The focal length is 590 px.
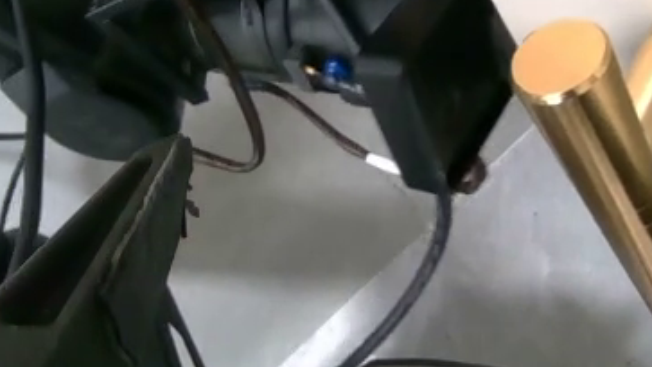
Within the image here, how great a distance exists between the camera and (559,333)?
0.719 meters

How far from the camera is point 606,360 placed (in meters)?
0.663

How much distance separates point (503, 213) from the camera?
0.819 m

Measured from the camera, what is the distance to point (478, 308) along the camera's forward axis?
806 millimetres

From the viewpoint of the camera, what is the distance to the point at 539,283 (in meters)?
0.755

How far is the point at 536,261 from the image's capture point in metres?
0.768

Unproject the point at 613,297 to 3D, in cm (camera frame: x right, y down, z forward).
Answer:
(34.5, 13.7, 68.3)

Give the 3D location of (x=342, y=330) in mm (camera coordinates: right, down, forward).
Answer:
(29, 236, 965)

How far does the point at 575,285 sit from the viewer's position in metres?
0.721

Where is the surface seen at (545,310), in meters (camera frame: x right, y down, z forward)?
(0.283, 0.163, 0.743)

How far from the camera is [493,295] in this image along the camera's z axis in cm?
79.8

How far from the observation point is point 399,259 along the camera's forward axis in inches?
36.07
